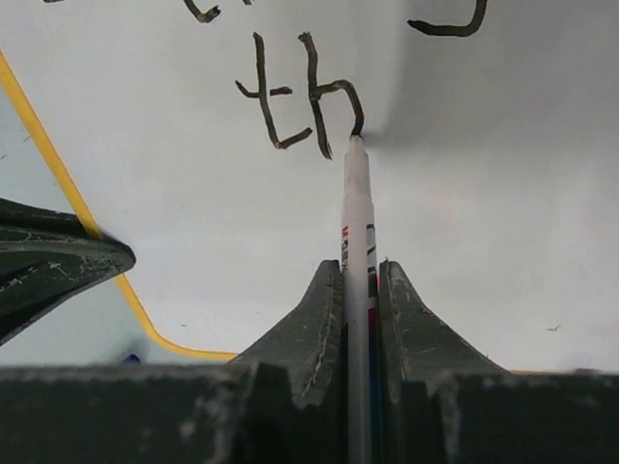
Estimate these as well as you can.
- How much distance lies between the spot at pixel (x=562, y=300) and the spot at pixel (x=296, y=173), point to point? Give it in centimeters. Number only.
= 13.6
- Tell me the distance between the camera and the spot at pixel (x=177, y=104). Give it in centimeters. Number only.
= 18.5
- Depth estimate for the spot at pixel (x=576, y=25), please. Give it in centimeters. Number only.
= 14.3
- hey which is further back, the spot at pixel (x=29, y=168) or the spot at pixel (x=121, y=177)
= spot at pixel (x=29, y=168)
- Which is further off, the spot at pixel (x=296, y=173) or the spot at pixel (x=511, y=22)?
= spot at pixel (x=296, y=173)
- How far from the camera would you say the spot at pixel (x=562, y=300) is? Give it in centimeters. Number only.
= 23.4
